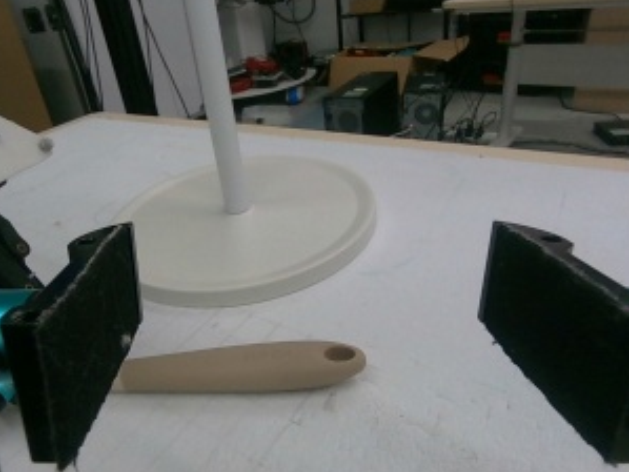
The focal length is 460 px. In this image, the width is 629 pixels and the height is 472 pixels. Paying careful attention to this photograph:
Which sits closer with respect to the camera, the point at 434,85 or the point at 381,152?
the point at 381,152

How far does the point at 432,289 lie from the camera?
0.270 metres

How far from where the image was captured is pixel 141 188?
0.433 meters

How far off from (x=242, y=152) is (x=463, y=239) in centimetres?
26.5

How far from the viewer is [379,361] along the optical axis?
226mm

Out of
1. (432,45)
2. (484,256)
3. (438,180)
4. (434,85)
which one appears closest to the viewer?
(484,256)

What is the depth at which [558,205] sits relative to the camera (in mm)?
338

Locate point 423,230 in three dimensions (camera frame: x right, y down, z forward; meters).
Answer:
(0.074, -0.004, 0.325)

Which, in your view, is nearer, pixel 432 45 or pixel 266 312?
pixel 266 312

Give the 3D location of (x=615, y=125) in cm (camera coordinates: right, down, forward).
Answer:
(125.4, -46.6, 205.8)

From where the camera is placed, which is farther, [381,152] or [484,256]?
[381,152]

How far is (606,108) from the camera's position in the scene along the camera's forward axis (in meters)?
2.260

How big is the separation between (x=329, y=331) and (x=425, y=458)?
0.080m

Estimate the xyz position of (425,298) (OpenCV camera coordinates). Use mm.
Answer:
(61, 35, 264)

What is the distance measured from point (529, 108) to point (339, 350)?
2.607 metres

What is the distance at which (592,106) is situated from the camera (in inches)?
90.65

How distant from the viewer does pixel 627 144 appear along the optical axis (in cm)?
196.7

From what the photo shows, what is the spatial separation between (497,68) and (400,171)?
256.7 cm

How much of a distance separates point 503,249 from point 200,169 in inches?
14.46

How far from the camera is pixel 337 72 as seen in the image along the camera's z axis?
2.739m

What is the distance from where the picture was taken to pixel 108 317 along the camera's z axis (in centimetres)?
8.0

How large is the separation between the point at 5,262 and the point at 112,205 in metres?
0.204

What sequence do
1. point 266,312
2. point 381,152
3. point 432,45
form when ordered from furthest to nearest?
point 432,45
point 381,152
point 266,312
